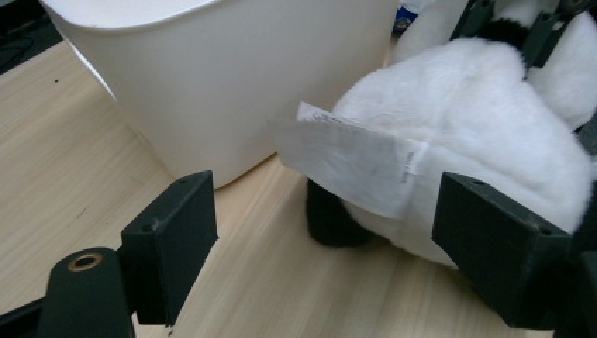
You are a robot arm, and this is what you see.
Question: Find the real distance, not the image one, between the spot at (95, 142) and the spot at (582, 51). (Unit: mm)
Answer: It's about 380 mm.

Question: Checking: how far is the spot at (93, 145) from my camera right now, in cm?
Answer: About 29.5 cm.

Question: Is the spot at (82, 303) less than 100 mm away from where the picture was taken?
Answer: yes

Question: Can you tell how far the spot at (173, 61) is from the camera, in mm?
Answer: About 157 mm from the camera.

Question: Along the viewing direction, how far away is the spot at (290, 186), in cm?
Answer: Looks like 25.8 cm.

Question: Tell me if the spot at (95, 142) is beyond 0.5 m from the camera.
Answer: no

